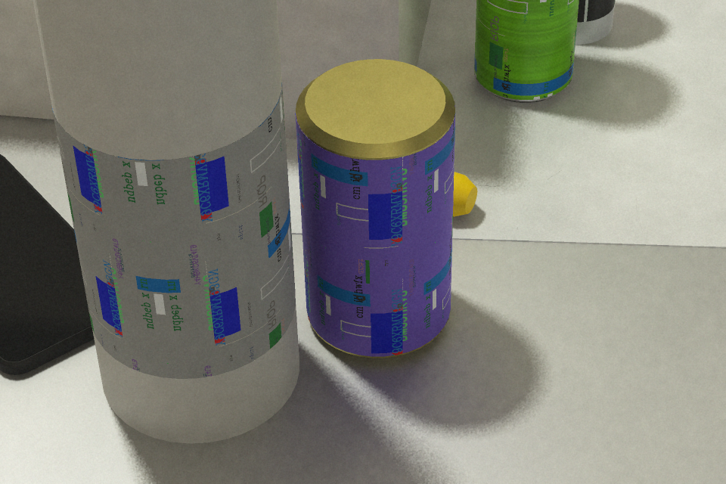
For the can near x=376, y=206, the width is 64 mm.
